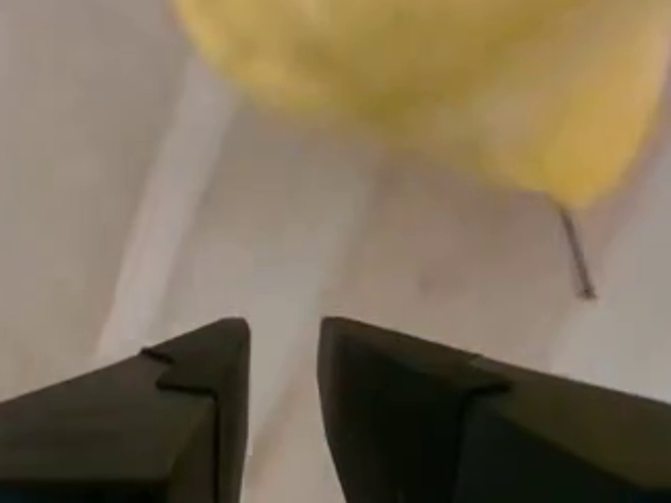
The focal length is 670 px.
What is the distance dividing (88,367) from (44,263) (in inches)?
1.06

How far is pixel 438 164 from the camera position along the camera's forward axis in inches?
5.53

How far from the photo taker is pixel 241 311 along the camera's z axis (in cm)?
14.9

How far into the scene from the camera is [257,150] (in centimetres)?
14.0

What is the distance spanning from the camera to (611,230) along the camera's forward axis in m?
0.14

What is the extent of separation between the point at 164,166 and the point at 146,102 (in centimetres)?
1.4

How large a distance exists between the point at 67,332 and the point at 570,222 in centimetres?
11.3

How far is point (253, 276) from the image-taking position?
0.483 feet

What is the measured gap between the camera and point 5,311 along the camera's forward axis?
0.493 feet

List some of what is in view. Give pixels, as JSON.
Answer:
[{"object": "lemon", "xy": [448, 3]}]

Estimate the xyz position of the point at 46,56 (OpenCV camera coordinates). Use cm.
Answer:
(-6.3, -4.2, 13.6)

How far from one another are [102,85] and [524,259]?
0.10 metres

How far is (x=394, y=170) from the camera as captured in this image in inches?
5.56

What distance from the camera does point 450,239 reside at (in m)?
0.14

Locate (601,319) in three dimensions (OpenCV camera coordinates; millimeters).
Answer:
(55, 14, 152)
